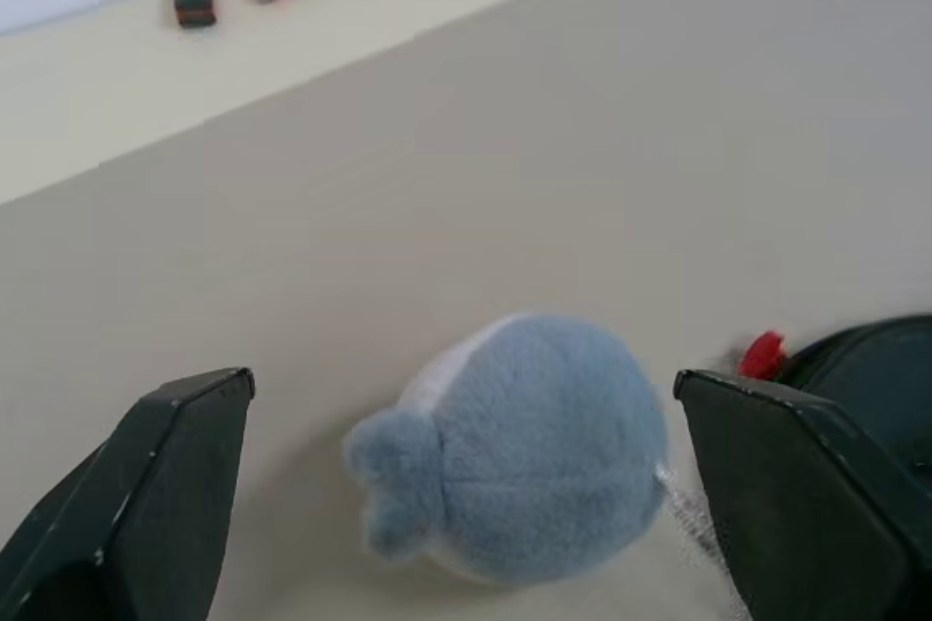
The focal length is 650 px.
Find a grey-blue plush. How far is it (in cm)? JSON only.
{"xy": [510, 464], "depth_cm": 14.5}
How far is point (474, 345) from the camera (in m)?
0.166
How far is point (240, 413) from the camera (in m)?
0.100
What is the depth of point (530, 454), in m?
0.146
